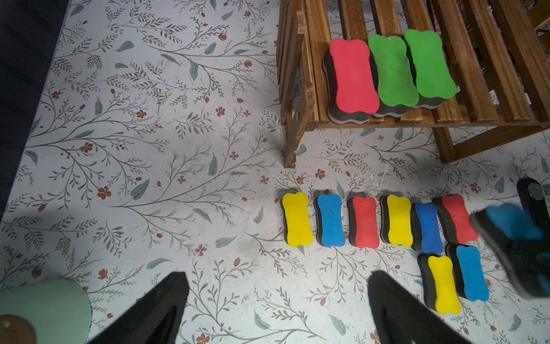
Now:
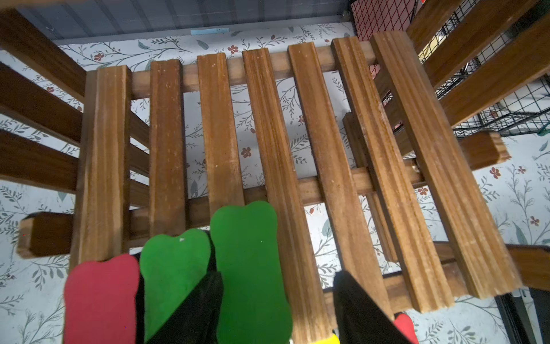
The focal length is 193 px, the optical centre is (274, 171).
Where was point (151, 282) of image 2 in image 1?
[377, 54]
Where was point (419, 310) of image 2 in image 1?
[511, 120]
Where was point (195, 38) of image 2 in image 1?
out of view
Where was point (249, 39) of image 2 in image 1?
out of view
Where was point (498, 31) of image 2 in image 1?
out of view
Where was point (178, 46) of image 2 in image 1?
out of view
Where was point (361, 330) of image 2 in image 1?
on the gripper
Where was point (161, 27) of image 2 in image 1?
out of view
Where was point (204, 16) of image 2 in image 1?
out of view
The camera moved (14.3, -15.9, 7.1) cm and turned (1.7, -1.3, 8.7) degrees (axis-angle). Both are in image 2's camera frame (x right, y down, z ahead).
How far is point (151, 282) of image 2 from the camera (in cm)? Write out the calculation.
In image 1: (377, 54)
Lens distortion: small, but non-square pixels can throw off triangulation
Depth by eye ≈ 10.0 cm
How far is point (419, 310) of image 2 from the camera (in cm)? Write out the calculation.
In image 1: (511, 120)
Lens distortion: small, but non-square pixels can throw off triangulation
Depth by eye ≈ 11.8 cm
